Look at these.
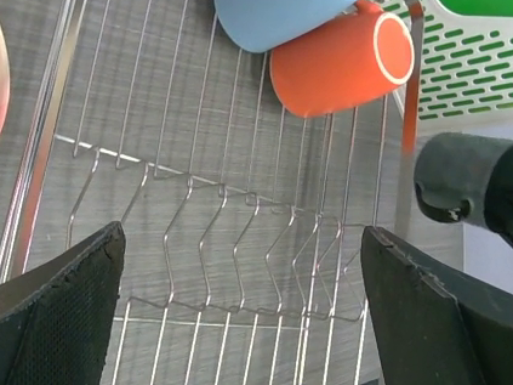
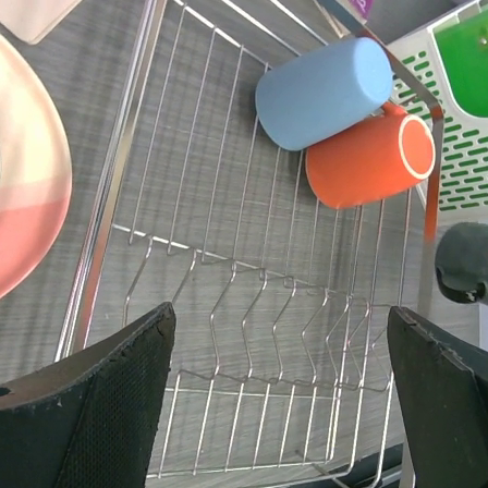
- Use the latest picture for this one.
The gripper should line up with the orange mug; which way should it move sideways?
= right
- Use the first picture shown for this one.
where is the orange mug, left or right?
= right
